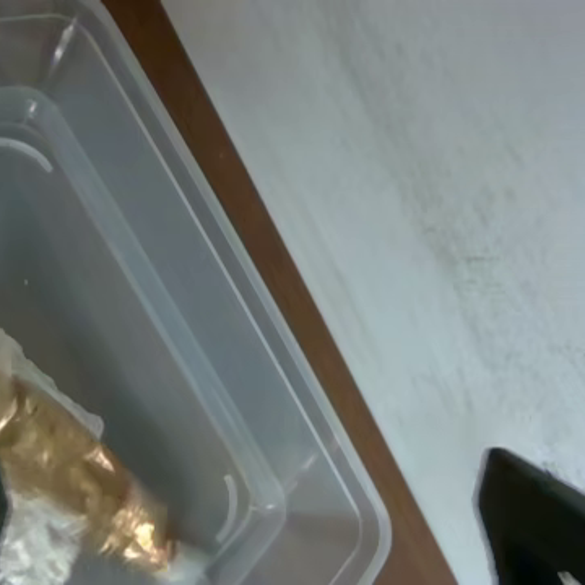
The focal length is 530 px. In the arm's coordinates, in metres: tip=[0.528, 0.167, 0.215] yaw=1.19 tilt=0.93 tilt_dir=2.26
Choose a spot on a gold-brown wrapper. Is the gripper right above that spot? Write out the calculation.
Gold-brown wrapper: at (59, 465)
Going straight down, the gripper lands at: (41, 472)
Offset right in the image ≈ 0.006 m
Offset up in the image ≈ 0.003 m
Image right, in the arm's axes = (cos(yaw), sin(yaw)) = (cos(1.19), sin(1.19)) = (0.372, 0.928)
Image up, in the arm's axes = (-sin(yaw), cos(yaw)) = (-0.928, 0.372)
Move = offset right * image right + offset up * image up = 0.006 * (0.372, 0.928) + 0.003 * (-0.928, 0.372) = (-0.001, 0.007) m
Target = tip + move = (0.528, 0.167) + (-0.001, 0.007) = (0.527, 0.174) m
Length of the move = sqrt((-0.001)^2 + 0.007^2) = 0.007 m
Lined up (within 0.02 m)? 0.007 < 0.02, so yes
